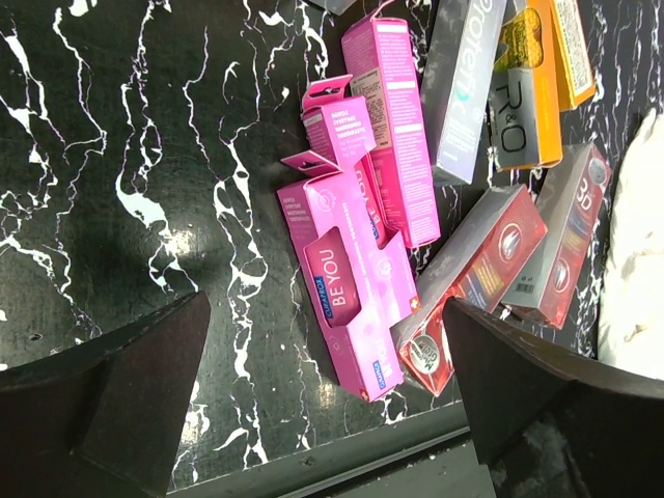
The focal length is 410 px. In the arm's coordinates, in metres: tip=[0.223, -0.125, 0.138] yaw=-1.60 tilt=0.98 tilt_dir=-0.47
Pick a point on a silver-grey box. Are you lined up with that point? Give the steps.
Silver-grey box: at (467, 28)
Going straight down, the gripper lands at: (219, 278)
Error right in the picture: about 0.178 m
Error up in the picture: about 0.193 m
Picture right, in the arm's axes = (cos(yaw), sin(yaw)) = (cos(-1.60), sin(-1.60)) = (-0.029, -1.000)
Picture up, in the arm's axes = (-sin(yaw), cos(yaw)) = (1.000, -0.029)
Move = error right * picture right + error up * picture up = 0.178 * (-0.029, -1.000) + 0.193 * (1.000, -0.029) = (0.188, -0.184) m
New position = tip + move = (0.223, -0.125) + (0.188, -0.184) = (0.411, -0.309) m
Length of the move = sqrt(0.188^2 + (-0.184)^2) = 0.263 m
Lined up (within 0.02 m)? 0.263 >= 0.02, so no
